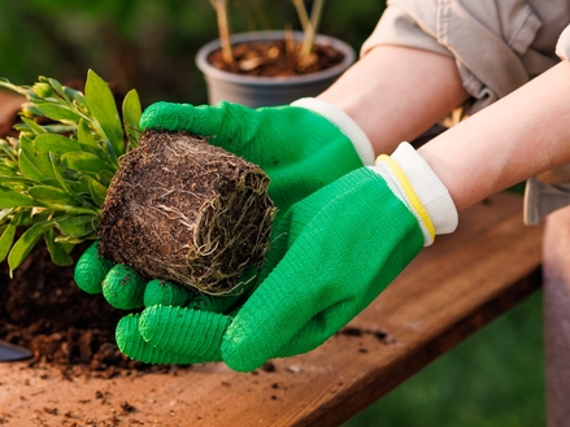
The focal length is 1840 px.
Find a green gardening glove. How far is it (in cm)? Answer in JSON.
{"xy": [312, 269], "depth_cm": 102.1}
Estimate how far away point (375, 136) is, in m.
1.147
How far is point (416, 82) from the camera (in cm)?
116.6
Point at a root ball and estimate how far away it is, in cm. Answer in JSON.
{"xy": [187, 213], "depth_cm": 101.8}
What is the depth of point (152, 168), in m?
1.044
